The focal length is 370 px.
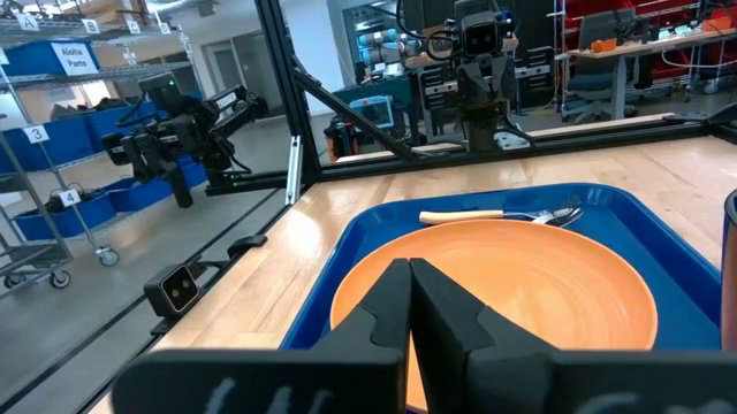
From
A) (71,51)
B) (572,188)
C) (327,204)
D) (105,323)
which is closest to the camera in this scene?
(572,188)

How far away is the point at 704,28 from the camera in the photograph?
267.5 cm

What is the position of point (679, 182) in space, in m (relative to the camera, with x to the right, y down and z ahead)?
(0.394, -0.034, 0.471)

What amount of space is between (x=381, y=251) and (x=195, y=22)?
455.8cm

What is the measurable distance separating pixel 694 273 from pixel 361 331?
352mm

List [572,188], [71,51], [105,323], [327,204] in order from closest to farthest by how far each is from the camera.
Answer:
[572,188], [327,204], [105,323], [71,51]

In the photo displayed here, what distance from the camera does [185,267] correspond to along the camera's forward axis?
427 mm

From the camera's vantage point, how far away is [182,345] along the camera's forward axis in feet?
1.207

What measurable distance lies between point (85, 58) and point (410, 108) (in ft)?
7.166

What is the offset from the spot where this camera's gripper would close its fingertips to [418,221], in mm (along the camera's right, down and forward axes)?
(55, -1, 404)

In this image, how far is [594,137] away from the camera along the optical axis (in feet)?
2.141

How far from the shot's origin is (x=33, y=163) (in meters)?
2.091

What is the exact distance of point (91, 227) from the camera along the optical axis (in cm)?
230.7

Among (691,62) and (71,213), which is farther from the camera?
(691,62)

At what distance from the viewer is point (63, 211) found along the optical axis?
2167 millimetres

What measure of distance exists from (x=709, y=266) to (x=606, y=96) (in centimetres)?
342.0

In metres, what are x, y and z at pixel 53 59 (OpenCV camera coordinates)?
(-1.955, -0.921, 2.274)

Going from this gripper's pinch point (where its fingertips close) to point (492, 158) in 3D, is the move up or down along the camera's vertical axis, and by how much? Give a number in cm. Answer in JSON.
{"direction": "up", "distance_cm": 11.1}

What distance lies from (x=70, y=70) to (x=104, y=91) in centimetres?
55.6

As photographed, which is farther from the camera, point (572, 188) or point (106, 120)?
point (106, 120)

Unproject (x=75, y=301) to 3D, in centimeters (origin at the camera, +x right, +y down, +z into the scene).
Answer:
(-163.1, 51.6, 203.6)

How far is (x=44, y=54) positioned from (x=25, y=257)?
1.228 meters

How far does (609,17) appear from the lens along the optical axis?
9.451 feet

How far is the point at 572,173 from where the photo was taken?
0.562 metres

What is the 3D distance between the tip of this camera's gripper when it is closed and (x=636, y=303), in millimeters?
231

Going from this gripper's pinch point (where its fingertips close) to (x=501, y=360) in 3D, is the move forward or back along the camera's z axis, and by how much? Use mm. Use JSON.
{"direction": "back", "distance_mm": 63}

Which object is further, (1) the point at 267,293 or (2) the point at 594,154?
(2) the point at 594,154
